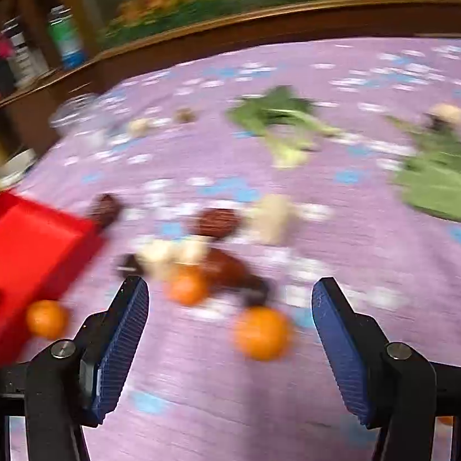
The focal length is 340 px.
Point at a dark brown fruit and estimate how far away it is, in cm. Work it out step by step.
Position in the image: (216, 222)
Endpoints: (196, 218), (237, 227)
Size in the image = √((237 - 196)² + (227 - 218)²) = 42 px
Actual size ≈ 3.7 cm
Depth = focal length · actual size / size in the image = 340 · 3.7 / 42 = 30.0 cm
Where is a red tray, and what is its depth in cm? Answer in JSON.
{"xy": [28, 250], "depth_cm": 36.2}
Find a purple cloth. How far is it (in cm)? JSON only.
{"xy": [213, 437], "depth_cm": 17.1}
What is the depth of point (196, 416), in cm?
18.5
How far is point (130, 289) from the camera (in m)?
0.11
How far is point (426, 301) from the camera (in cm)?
20.2
